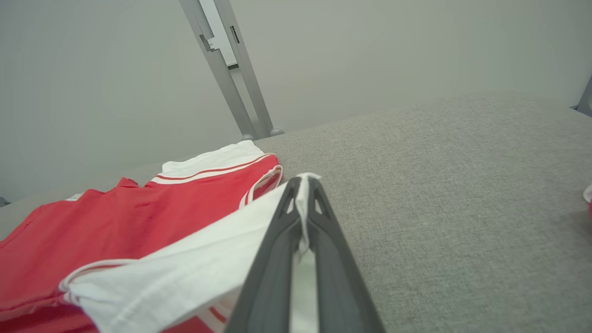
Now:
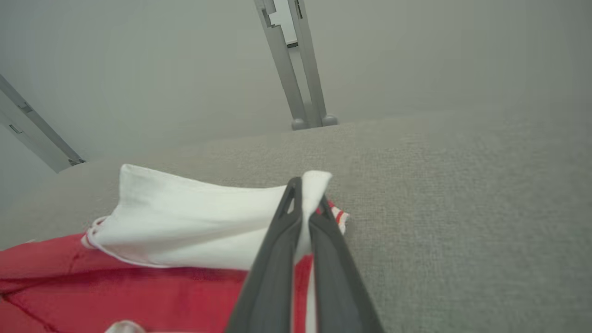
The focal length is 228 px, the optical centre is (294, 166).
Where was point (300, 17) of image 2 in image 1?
[237, 42]
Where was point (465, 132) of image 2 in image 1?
[376, 130]
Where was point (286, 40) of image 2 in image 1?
[227, 63]
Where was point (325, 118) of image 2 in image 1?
[273, 131]
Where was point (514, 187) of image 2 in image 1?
[408, 166]
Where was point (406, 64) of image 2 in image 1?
[336, 79]
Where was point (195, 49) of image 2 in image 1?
[135, 74]
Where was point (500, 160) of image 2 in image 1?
[400, 148]
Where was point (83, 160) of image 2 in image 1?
[9, 202]
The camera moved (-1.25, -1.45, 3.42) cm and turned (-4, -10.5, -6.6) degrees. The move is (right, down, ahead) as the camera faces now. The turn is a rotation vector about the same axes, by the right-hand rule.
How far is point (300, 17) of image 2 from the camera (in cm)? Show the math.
Match in image 1: (237, 42)
Lens distortion: small
Corrected for the turn = (237, 42) rotated by (4, 10.5, 6.6) degrees = (294, 20)
Parallax in x = 294 − 300 = -6 px, too small to triangulate
Estimated depth ≈ 45.2 cm
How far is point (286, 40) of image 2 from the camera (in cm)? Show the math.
Match in image 1: (227, 63)
Lens distortion: small
Corrected for the turn = (227, 63) rotated by (4, 10.5, 6.6) degrees = (282, 42)
Parallax in x = 282 − 286 = -4 px, too small to triangulate
Estimated depth ≈ 49.1 cm
